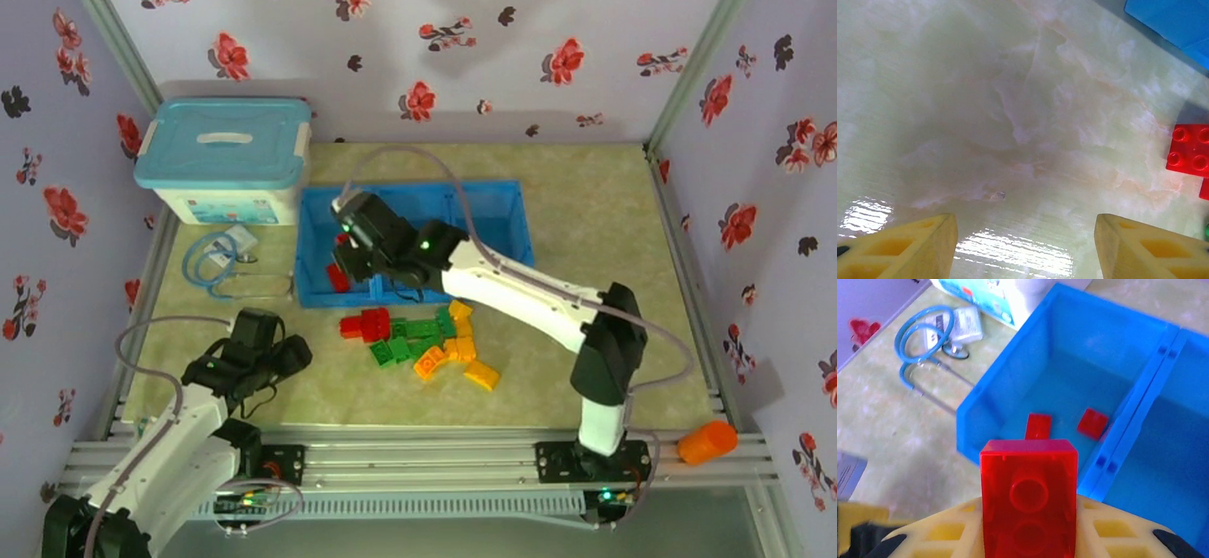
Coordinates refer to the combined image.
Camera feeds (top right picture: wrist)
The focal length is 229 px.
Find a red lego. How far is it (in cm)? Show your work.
Pixel: (1190, 148)
Endpoints: (1187, 123), (1187, 173)
Apparent size = 173 - 123 = 50 px
Physical size ~ 3.2 cm
Depth = focal length * physical size / apparent size = 229 * 3.2 / 50 = 14.7 cm
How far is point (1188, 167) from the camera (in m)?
0.139
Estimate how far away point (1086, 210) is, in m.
0.136
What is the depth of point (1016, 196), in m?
0.122
